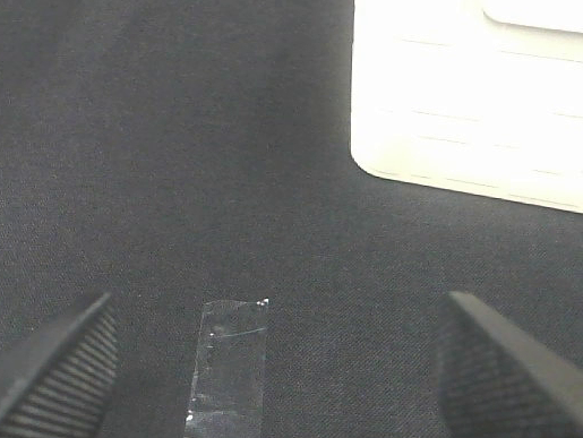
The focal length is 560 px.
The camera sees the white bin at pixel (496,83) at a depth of 34.1 centimetres.
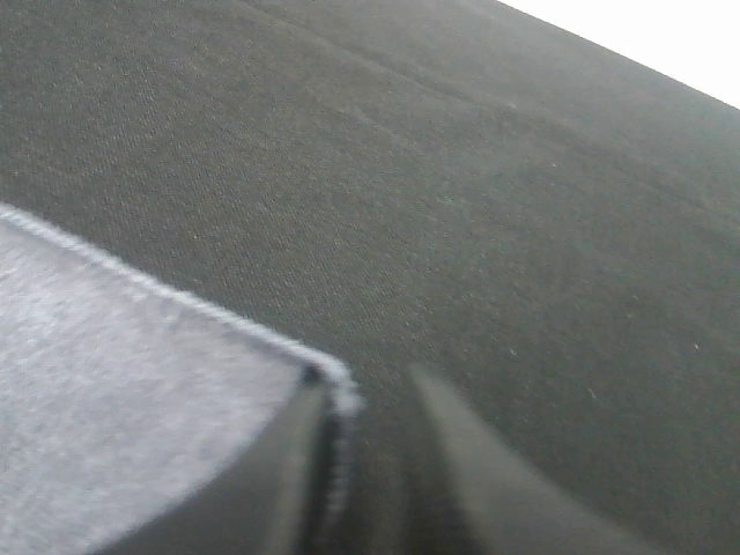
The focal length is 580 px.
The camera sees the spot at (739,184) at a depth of 47.2 centimetres.
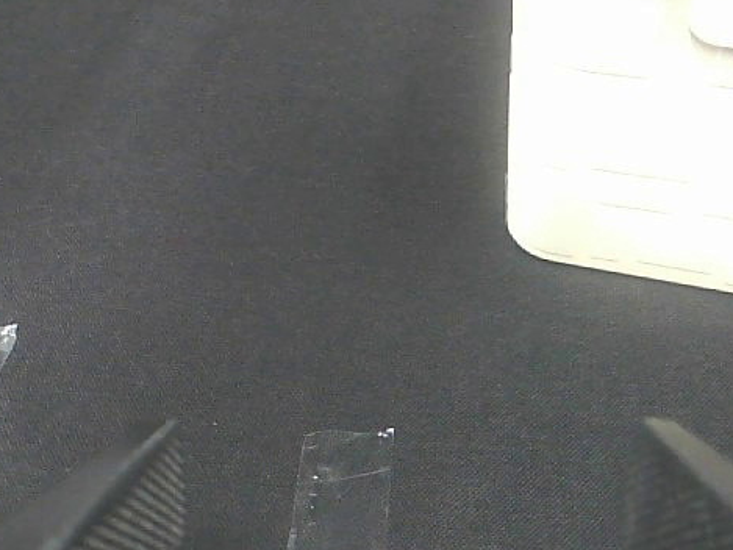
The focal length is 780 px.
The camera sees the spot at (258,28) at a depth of 59.4 centimetres.
